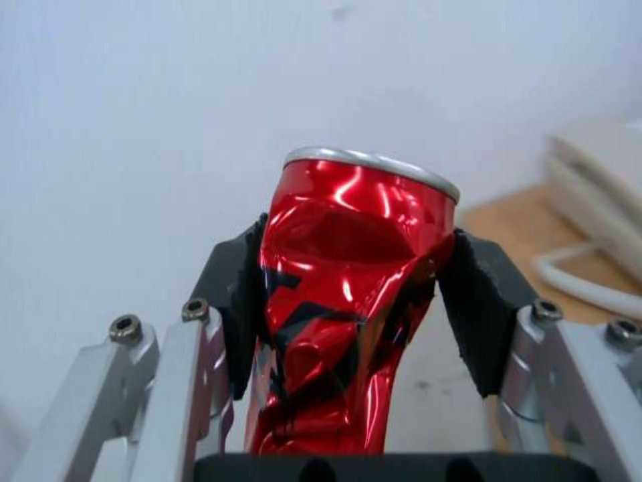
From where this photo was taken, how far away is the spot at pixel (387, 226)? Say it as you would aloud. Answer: ten centimetres
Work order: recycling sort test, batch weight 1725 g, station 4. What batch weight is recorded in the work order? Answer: The batch weight is recorded as 1725 g.
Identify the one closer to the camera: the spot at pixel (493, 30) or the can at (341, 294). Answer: the can at (341, 294)
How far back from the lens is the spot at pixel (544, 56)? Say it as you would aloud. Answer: forty-six centimetres
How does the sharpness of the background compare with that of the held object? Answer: The background is blurrier
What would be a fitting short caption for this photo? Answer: Gripper holding a crumpled red can
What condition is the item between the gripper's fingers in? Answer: It is crushed and dented.
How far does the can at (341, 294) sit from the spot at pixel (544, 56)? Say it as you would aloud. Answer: fifty-two centimetres
